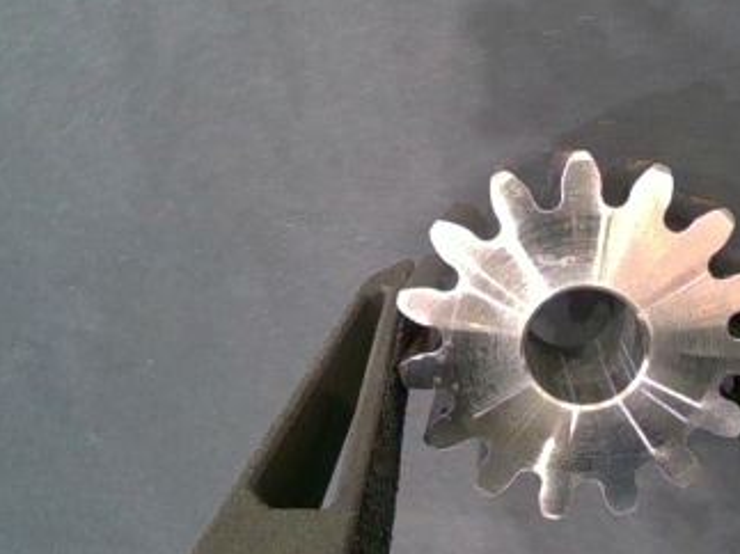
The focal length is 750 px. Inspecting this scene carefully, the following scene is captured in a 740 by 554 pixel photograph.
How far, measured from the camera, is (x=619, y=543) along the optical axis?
155 millimetres

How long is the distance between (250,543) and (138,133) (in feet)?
0.356

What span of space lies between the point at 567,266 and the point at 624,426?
0.94 inches

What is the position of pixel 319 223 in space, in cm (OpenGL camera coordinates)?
(-0.9, 1.1, -15.4)

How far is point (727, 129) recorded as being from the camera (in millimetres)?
124

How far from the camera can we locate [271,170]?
0.154 metres

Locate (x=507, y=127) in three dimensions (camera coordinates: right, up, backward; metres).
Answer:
(0.026, 0.028, -0.136)

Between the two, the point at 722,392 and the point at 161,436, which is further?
the point at 161,436

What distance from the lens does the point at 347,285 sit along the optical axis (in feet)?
0.512

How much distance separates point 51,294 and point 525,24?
11.9 cm

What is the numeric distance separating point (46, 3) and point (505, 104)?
0.091 meters

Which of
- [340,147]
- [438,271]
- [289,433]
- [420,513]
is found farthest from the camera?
[420,513]

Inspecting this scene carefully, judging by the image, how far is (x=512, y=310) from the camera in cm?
9.8

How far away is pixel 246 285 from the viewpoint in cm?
16.4

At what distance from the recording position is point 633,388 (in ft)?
0.318

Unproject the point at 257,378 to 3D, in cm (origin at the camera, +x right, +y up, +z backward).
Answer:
(-2.4, -2.3, -17.0)

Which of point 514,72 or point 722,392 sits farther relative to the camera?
point 514,72

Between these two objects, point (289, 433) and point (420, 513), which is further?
point (420, 513)

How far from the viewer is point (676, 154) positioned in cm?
12.8

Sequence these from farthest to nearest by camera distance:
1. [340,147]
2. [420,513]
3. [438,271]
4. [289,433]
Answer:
[420,513]
[340,147]
[438,271]
[289,433]

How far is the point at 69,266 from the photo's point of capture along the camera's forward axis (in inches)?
6.92

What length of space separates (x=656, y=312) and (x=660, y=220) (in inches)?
0.49
